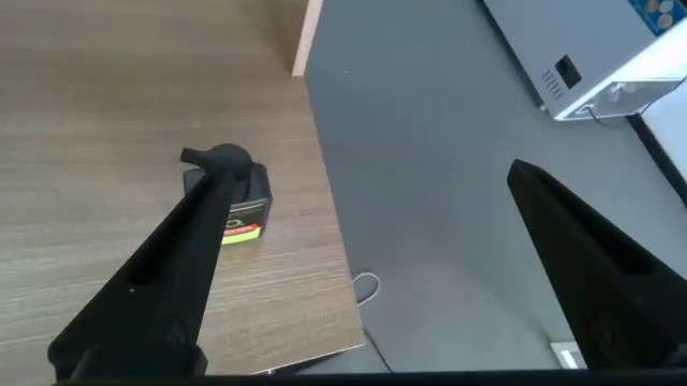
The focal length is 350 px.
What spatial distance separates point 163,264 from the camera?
8.1 cm

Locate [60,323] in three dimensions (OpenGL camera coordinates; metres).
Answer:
(-0.232, -0.109, -0.285)

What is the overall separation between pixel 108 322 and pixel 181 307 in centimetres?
1.6

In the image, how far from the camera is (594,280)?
7.9cm

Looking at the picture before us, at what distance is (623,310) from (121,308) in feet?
0.334

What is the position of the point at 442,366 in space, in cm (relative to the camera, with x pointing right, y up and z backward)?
(33.2, -57.5, -114.0)

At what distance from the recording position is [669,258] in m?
1.712

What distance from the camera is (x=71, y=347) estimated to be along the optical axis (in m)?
0.062

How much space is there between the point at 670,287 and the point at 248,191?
0.250 metres

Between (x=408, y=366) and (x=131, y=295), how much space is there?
1191mm

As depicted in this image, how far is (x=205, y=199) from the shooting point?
0.334 ft

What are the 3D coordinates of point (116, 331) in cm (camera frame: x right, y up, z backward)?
(-4.2, -2.6, -6.5)

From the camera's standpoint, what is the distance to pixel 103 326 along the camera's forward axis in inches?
2.60

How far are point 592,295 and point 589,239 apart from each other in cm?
1.3

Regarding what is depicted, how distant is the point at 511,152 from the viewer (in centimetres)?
164.4

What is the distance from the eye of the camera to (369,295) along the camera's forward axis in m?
1.161

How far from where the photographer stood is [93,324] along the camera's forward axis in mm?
66
